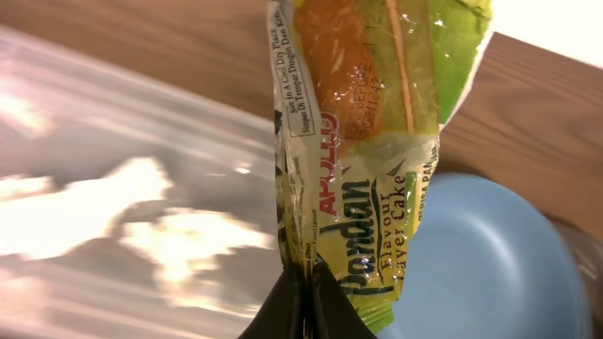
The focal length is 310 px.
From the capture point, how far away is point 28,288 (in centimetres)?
22.0

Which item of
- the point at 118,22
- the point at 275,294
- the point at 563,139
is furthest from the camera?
the point at 563,139

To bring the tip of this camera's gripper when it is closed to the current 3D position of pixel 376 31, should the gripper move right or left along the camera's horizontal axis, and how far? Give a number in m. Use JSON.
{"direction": "right", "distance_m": 0.023}

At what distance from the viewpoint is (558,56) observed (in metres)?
0.395

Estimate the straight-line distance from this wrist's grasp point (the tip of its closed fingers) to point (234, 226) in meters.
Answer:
0.174

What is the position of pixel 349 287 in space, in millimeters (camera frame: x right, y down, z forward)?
(13, 35, 90)

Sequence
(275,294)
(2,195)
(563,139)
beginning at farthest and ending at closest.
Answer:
(563,139) > (2,195) > (275,294)

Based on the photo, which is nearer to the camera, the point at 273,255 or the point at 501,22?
the point at 273,255

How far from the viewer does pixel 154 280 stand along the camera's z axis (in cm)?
23.6

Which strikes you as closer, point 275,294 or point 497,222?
point 275,294

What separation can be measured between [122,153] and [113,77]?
0.072m

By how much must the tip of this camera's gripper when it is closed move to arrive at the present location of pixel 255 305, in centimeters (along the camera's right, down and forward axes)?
(-3.8, 7.7, 15.3)

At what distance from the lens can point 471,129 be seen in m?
0.339

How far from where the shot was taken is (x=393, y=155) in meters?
0.098

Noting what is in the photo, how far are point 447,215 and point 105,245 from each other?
30.0cm

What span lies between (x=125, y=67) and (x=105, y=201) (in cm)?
12.2

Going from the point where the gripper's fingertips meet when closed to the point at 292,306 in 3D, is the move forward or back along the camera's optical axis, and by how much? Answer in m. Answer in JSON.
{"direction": "back", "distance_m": 0.029}

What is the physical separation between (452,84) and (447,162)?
253 millimetres

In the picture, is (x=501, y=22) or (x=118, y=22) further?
(x=501, y=22)

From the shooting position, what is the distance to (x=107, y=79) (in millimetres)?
267

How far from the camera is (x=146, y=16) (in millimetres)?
291

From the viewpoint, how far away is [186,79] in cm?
28.3

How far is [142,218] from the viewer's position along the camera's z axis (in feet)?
0.803

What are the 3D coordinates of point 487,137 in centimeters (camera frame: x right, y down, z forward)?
(20.6, -3.6, 34.1)

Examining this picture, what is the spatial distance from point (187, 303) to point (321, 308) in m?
0.212

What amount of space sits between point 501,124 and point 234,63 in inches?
11.98

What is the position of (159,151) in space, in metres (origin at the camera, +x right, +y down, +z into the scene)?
(-0.123, -0.016, 0.260)
